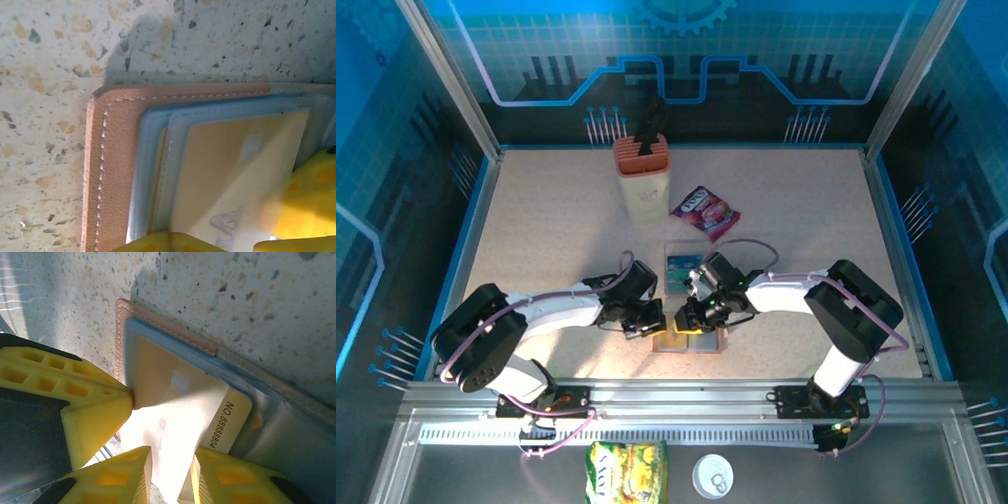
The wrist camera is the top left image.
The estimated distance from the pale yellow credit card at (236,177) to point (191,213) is 0.019 m.
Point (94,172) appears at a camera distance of 0.078 m.
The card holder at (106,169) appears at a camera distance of 0.079 m.
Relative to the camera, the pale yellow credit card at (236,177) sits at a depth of 0.101 m.
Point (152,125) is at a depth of 0.079 m.
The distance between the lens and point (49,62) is 0.063 m.
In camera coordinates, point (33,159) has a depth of 0.070 m.
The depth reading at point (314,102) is 0.113 m.
